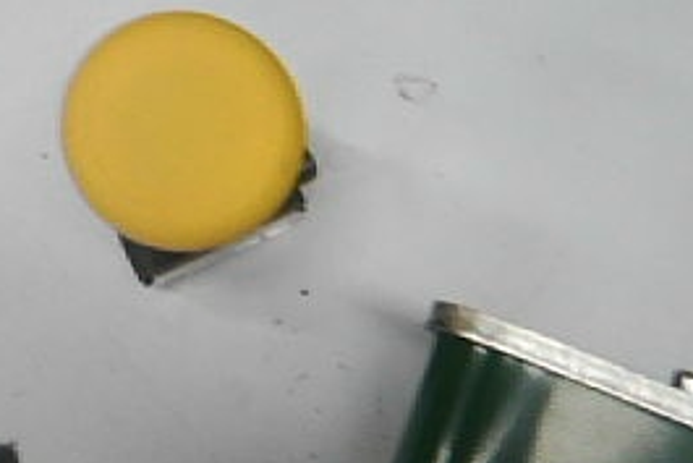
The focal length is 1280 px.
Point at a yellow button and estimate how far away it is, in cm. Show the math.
Pixel: (181, 108)
Edge pixels: (64, 132), (304, 132)
Apparent span = 304 − 64 = 240 px
Real span ≈ 3.8 cm
Distance from the camera = focal length × real span ÷ apparent span = 1280 × 3.8 ÷ 240 = 20.3 cm
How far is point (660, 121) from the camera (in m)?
0.294
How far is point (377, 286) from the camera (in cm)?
28.0
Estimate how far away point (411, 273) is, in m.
0.281
